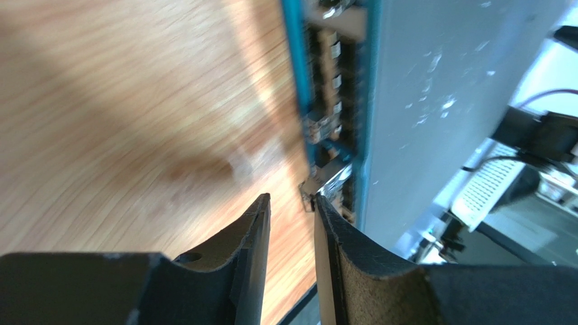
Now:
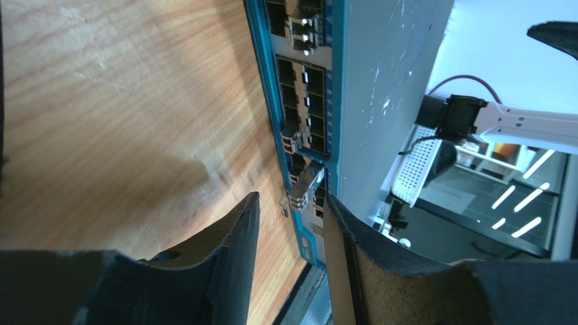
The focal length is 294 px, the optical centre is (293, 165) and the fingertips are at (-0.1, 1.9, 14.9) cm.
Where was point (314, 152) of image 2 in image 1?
[342, 146]
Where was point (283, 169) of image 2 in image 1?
[309, 158]
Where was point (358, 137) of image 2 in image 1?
[399, 138]
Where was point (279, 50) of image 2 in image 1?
[307, 13]
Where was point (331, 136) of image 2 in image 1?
[361, 128]
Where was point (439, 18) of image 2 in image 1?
[549, 7]
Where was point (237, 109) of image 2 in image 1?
[254, 78]
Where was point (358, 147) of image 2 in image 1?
[399, 149]
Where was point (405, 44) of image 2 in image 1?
[488, 32]
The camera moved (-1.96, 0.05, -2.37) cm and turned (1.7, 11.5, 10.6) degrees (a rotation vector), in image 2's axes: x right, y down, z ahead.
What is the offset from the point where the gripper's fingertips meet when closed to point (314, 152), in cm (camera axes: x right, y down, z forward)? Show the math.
Match in image 1: (342, 146)
Lens distortion: small
With the camera's turn undone = (342, 146) rotated by (-1.7, -11.5, -10.6) degrees = (279, 152)
Disparity in x = 279 - 314 = -35 px
Pixels from centre = 279 - 293 = -14 px
Depth = (focal length · move right - pixels from centre · move ahead) / disparity = (294 · (-1.96) - (-14) · (-2.37)) / (-35) = (-576.24 - 33.18) / (-35) = -609.42 / (-35) = 17.4 cm
Right of the camera = (x - centre x) · depth / focal length = (314 - 293) · 17.4 / 294 = 1.2 cm
Down from the camera = (y - centre y) · depth / focal length = (152 - 165) · 17.4 / 294 = -0.8 cm
From the fingertips = (right, down, depth) - fingertips = (1.2, -0.8, 17.4) - (-0.1, 1.9, 14.9) = (1.3, -2.7, 2.5) cm
Would closing now pinch that exact spot? no
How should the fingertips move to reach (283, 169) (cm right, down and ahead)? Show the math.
Match in image 1: (309, 158)
Lens distortion: small
With the camera's turn undone = (309, 158) rotated by (-1.7, -11.5, -10.6) degrees = (249, 169)
Disparity in x = 249 - 283 = -34 px
Pixels from centre = 249 - 293 = -44 px
Depth = (focal length · move right - pixels from centre · move ahead) / disparity = (294 · (-1.96) - (-44) · (-2.37)) / (-34) = (-576.24 - 104.28) / (-34) = -680.52 / (-34) = 20.0 cm
Right of the camera = (x - centre x) · depth / focal length = (283 - 293) · 20.0 / 294 = -0.7 cm
Down from the camera = (y - centre y) · depth / focal length = (169 - 165) · 20.0 / 294 = 0.3 cm
From the fingertips = (right, down, depth) - fingertips = (-0.7, 0.3, 20.0) - (-0.1, 1.9, 14.9) = (-0.6, -1.6, 5.1) cm
Would closing now pinch that exact spot? no
